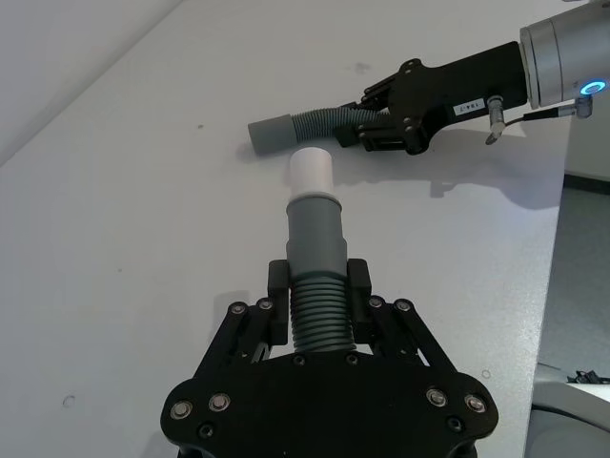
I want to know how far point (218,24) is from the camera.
46.0 centimeters
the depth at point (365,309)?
14.8 centimeters
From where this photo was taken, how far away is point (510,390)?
21.5 centimeters
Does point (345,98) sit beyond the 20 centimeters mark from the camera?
Yes
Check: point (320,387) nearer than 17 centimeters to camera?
Yes
